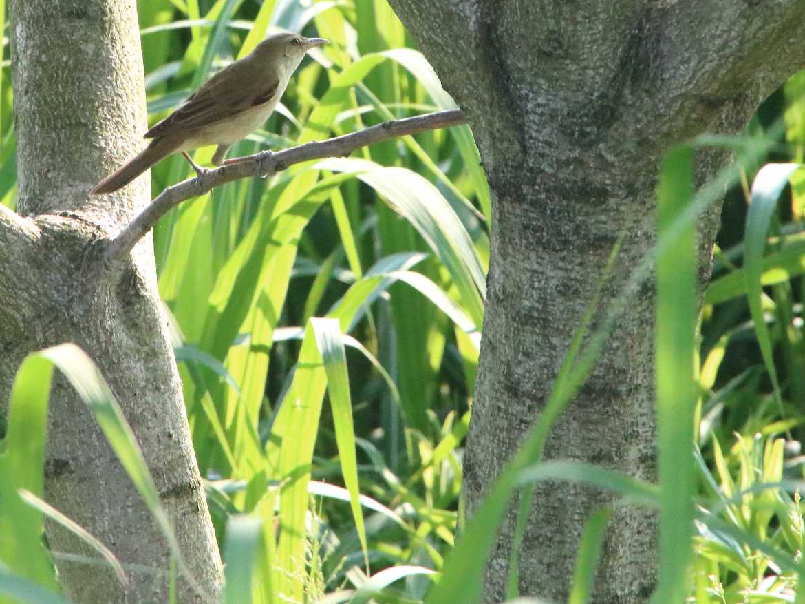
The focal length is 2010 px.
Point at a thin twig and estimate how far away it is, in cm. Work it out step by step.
Pixel: (271, 165)
Edges: (108, 244), (457, 109)
Size in the image = √((457 − 108)² + (244 − 109)²) = 374 px
True size ≈ 19.3 cm
Depth = focal length × true size / size in the image = 2010 × 19.3 / 374 = 103.7 cm
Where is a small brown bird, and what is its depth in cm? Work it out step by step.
Pixel: (219, 107)
Edges: (95, 195), (320, 37)
Size in the image = √((320 − 95)² + (195 − 37)²) = 275 px
True size ≈ 17.8 cm
Depth = focal length × true size / size in the image = 2010 × 17.8 / 275 = 130.1 cm
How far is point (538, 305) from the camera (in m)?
0.944
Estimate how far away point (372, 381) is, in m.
1.554
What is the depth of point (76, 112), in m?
1.081
